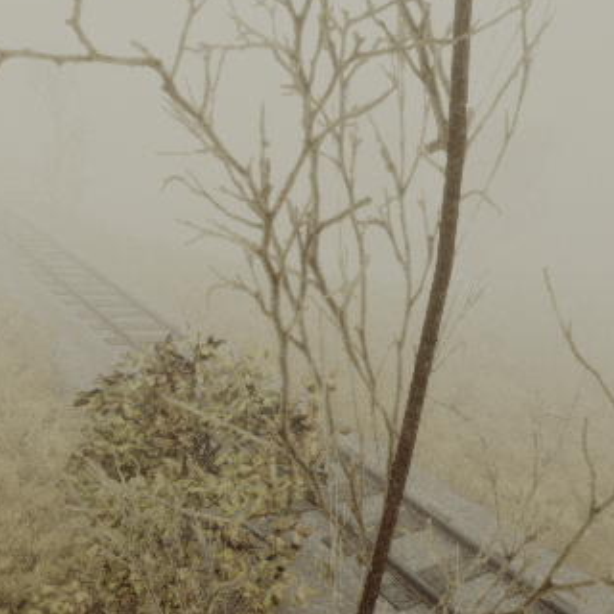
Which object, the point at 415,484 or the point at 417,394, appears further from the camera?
the point at 415,484

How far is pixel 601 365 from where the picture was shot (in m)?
24.4

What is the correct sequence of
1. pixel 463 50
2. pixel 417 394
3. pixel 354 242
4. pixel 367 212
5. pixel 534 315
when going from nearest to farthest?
pixel 463 50 → pixel 417 394 → pixel 534 315 → pixel 354 242 → pixel 367 212

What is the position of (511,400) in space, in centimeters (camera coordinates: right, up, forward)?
(548, -249, 1776)

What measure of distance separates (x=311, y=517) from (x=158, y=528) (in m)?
3.81

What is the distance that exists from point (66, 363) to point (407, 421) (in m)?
11.4

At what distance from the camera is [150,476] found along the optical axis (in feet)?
21.4

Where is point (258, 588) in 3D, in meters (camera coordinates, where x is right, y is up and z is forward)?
(-0.53, -2.84, 6.36)

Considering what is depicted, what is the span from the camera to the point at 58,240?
24.0m

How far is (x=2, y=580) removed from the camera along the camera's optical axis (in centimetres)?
721

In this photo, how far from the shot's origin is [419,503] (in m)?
10.3

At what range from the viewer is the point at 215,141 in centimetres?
221

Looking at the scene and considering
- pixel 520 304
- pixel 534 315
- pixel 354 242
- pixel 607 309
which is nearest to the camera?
pixel 534 315

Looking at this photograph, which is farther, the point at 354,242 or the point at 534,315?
the point at 354,242

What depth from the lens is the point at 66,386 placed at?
40.5ft

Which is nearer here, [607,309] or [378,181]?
[607,309]
